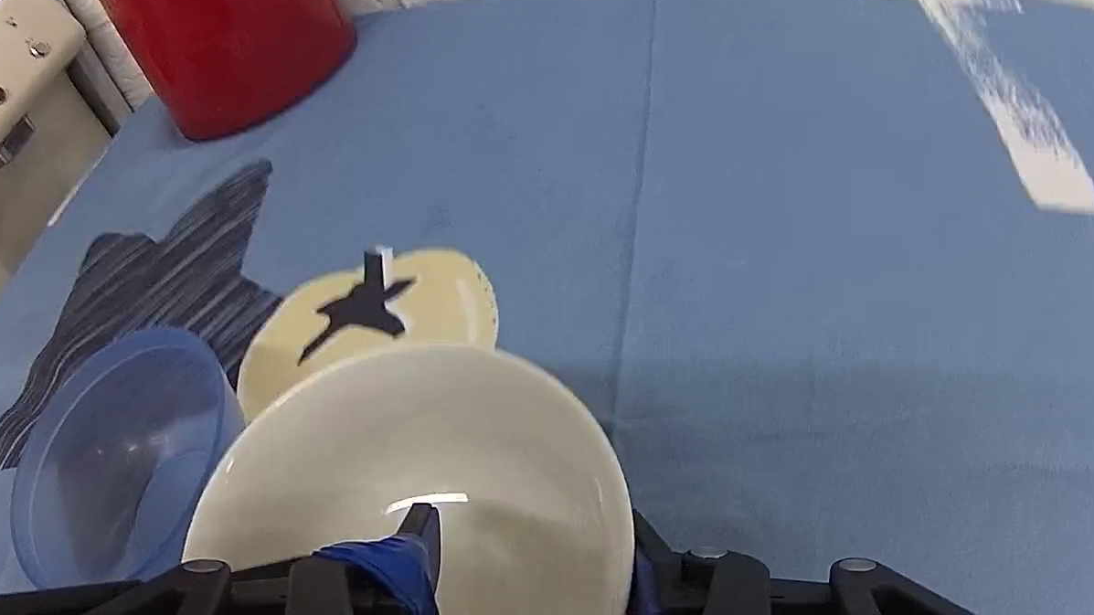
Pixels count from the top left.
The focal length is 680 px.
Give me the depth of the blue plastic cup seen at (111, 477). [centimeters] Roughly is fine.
About 24 cm.

